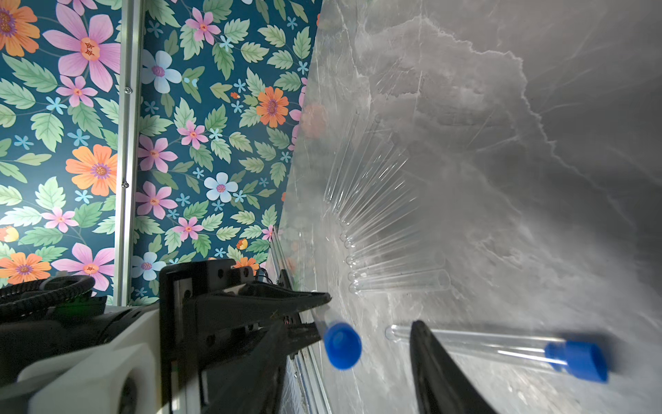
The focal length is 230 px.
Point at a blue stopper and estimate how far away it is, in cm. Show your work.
Pixel: (582, 355)
Edge pixels: (574, 376), (580, 342)
Size in pixels = √((580 - 574)² + (376 - 342)²) = 35 px
Physical size ≈ 1.6 cm
Depth = focal length · physical size / size in pixels = 230 · 1.6 / 35 = 10.5 cm
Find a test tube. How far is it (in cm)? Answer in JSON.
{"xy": [550, 354], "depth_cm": 12.2}
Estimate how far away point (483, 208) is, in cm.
17.0
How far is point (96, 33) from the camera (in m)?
0.499
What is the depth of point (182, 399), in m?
0.142
